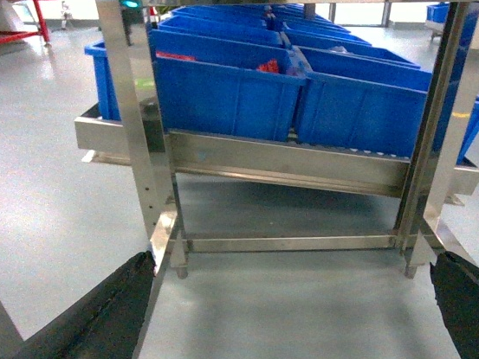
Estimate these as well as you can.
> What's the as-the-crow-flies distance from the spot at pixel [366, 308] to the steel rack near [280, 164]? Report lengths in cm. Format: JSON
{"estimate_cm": 38.9}
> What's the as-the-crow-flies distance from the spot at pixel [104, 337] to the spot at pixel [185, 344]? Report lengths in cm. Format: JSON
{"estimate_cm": 70.7}
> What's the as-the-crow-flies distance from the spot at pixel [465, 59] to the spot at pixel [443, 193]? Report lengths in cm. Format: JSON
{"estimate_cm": 27.5}
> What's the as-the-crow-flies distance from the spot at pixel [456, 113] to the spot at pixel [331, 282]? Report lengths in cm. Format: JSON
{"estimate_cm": 47.4}
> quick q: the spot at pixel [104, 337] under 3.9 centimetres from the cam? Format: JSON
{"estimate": false}
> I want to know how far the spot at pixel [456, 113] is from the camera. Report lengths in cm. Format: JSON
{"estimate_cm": 62.5}
